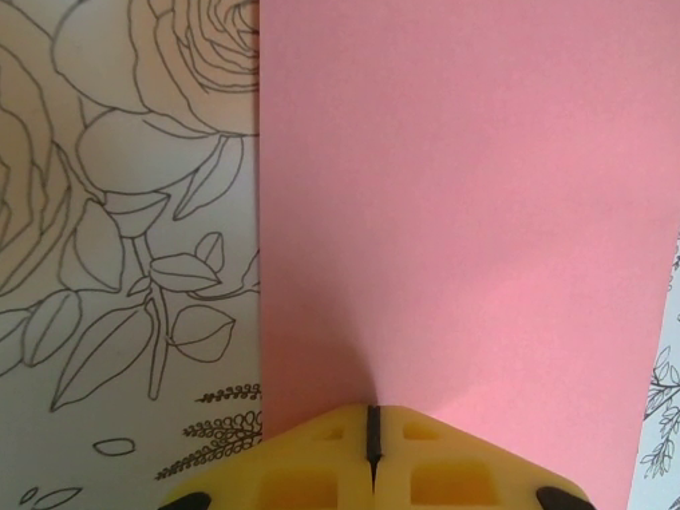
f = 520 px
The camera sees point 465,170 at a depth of 3.5 inches.
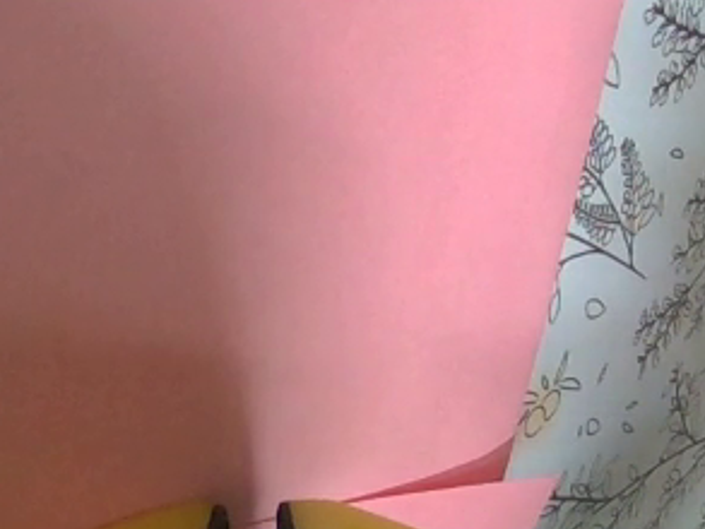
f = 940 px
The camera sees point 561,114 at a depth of 4.7 inches.
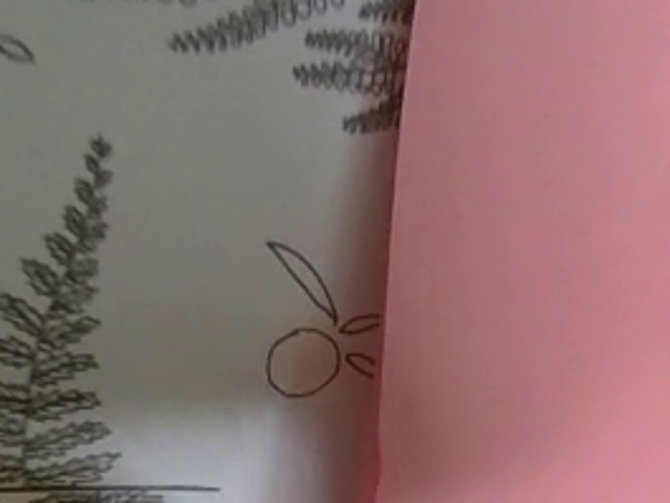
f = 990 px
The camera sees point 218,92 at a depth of 3.8 inches.
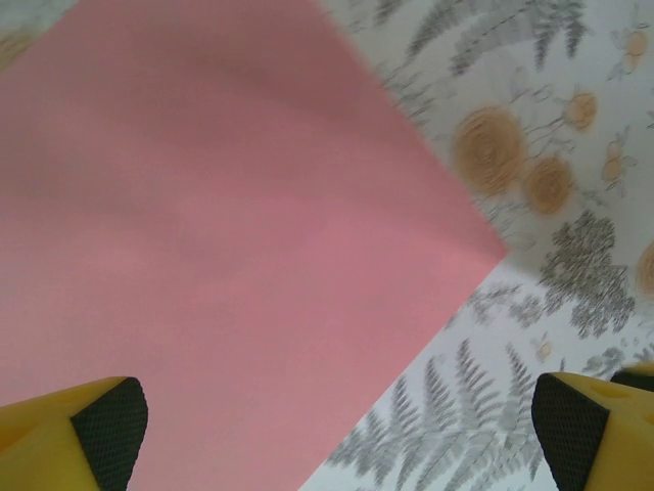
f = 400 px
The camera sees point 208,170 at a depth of 5.7 inches.
